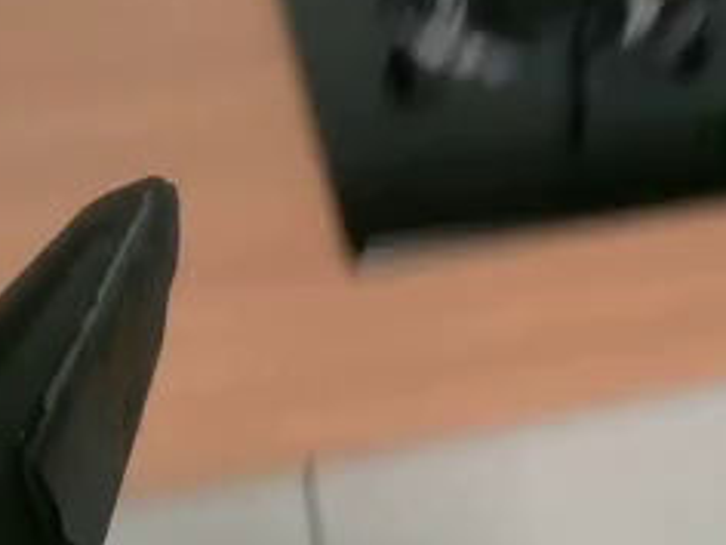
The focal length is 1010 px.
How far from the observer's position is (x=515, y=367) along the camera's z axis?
1.448 feet

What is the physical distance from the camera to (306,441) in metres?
0.430

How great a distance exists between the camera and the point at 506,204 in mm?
513

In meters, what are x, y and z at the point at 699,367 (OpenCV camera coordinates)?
(0.150, 0.043, 0.437)

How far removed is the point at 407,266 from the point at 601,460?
0.473 feet

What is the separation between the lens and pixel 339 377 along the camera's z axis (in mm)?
436

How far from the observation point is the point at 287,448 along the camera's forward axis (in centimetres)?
43.0

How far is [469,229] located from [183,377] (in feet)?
0.513

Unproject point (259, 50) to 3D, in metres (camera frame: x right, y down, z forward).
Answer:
(-0.061, -0.137, 0.632)

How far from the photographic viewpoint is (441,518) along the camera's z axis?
522 millimetres

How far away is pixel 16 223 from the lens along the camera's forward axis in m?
0.521

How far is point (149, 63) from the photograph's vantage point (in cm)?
62.6

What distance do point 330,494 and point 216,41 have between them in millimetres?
304

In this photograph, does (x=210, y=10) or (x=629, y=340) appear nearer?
(x=629, y=340)

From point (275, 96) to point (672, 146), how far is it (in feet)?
0.749

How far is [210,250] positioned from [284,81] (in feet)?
0.494

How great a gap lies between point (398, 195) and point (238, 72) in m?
0.154

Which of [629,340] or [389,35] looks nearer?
[629,340]

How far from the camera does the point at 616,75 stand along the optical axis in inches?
23.23

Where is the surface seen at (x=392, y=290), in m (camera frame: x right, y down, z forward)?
(0.015, 0.008, 0.469)
